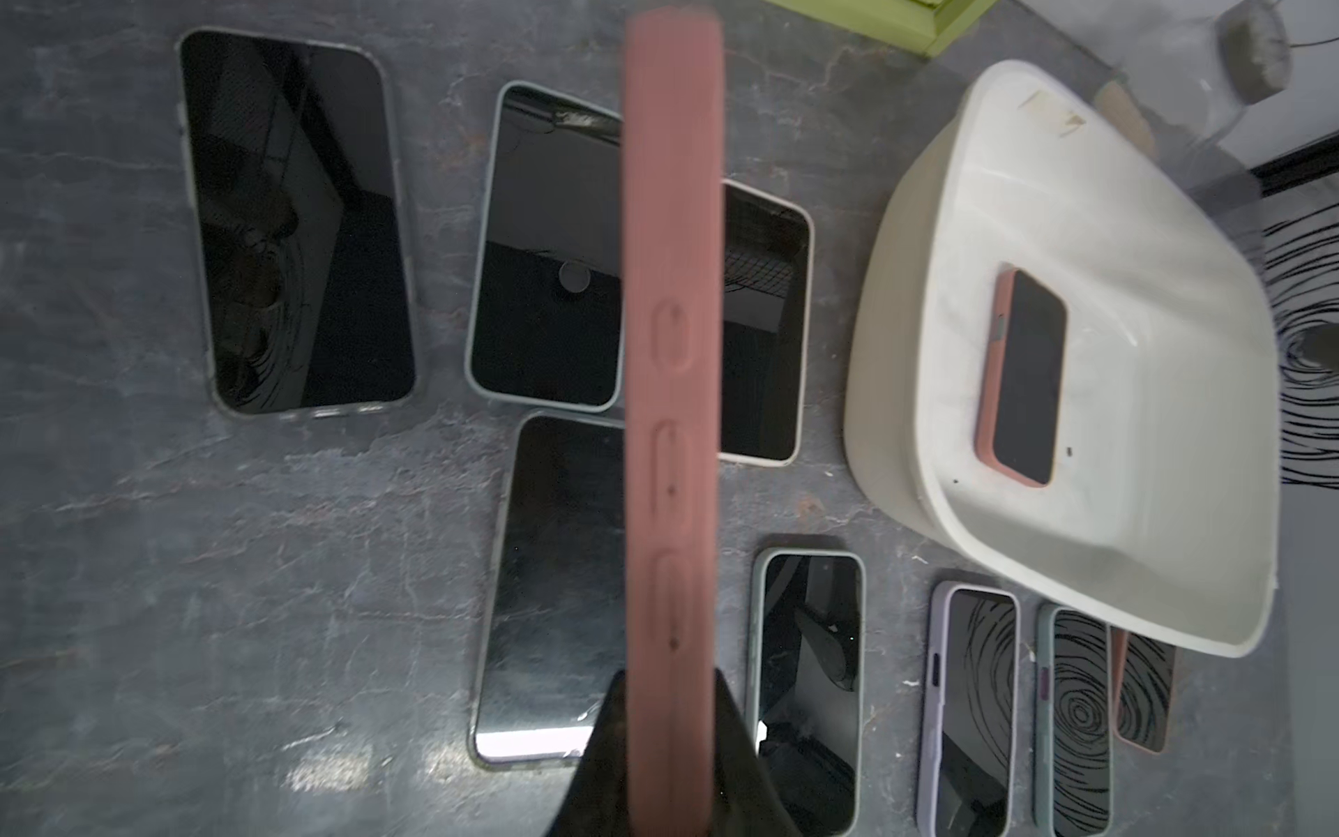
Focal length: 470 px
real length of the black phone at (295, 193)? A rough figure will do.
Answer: about 15 cm
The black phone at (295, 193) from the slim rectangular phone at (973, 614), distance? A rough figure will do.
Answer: about 44 cm
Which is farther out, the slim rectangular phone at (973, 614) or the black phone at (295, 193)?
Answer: the slim rectangular phone
